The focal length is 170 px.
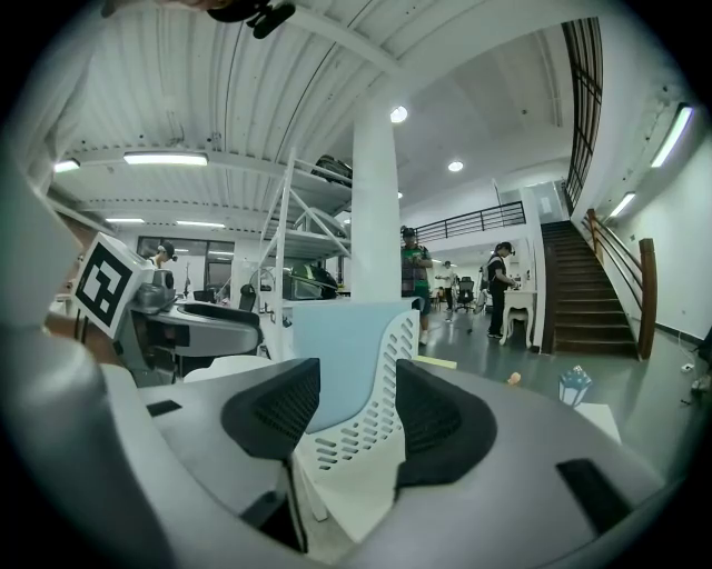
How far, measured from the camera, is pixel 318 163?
43.11 inches

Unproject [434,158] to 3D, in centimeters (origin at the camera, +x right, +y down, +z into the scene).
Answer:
(274.7, -430.1, 502.4)

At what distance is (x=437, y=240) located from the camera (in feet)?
21.694

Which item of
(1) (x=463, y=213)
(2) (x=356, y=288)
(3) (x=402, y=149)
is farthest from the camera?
(1) (x=463, y=213)

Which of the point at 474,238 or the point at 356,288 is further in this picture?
the point at 474,238

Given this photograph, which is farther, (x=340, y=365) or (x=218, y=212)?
(x=218, y=212)

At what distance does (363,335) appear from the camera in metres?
0.281

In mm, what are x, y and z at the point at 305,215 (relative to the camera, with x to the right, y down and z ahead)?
(-376, -447, 1133)

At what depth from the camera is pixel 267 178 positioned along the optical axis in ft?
8.171

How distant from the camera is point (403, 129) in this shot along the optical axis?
3943 mm

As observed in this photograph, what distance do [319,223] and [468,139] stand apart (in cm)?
622.9

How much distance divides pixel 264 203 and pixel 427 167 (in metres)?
5.884

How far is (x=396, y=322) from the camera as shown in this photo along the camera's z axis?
31.9 cm

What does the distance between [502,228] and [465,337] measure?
179.92 inches

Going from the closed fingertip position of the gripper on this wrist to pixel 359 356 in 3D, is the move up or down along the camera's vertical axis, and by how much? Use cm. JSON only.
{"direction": "down", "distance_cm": 8.2}

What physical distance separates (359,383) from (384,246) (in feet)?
2.759

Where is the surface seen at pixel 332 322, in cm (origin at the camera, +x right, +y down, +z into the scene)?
(-4.0, 7.0, 25.4)

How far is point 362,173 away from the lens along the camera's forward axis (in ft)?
3.408

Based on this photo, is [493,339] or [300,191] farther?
[493,339]

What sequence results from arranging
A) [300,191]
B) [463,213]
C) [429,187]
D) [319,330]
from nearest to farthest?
[319,330]
[300,191]
[463,213]
[429,187]

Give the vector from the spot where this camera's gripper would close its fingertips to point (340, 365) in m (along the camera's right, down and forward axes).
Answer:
(-0.021, 0.089, 0.148)

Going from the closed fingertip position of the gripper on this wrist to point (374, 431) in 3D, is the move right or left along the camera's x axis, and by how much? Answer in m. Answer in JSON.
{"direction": "right", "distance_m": 0.039}

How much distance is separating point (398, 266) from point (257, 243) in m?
4.515

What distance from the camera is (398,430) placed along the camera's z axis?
305 millimetres

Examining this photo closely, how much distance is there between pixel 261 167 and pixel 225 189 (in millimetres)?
1407

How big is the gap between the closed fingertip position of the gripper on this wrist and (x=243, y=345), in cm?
9.7

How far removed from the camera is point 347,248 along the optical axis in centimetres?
125.2
